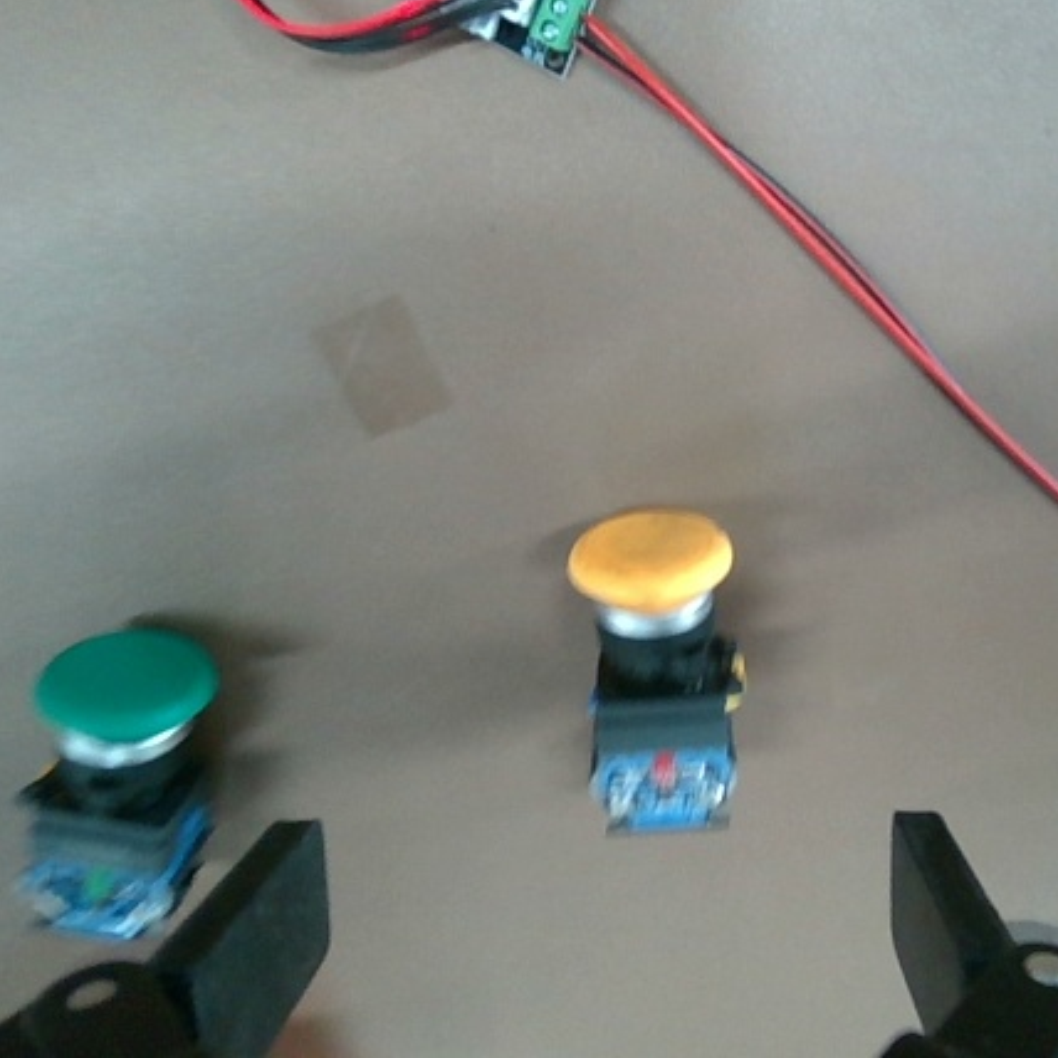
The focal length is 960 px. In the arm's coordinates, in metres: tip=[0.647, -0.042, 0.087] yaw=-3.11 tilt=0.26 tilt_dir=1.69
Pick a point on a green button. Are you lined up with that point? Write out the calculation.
Green button: pixel (114, 779)
Where the gripper would land: (623, 640)
Gap right in the image ≈ -0.127 m
Gap up in the image ≈ -0.034 m
Image right, in the arm's axes = (cos(yaw), sin(yaw)) = (cos(-3.11), sin(-3.11)) = (-1.000, -0.032)
Image up, in the arm's axes = (-sin(yaw), cos(yaw)) = (0.032, -1.000)
Move = gap right × image right + gap up × image up = -0.127 × (-1.000, -0.032) + (-0.034) × (0.032, -1.000) = (0.126, 0.038) m
Goal = tip + move = (0.647, -0.042) + (0.126, 0.038) = (0.773, -0.004) m
Length of the move = √(0.126² + 0.038²) = 0.132 m
Lined up (within 0.02 m)? 0.132 ≥ 0.02, so no
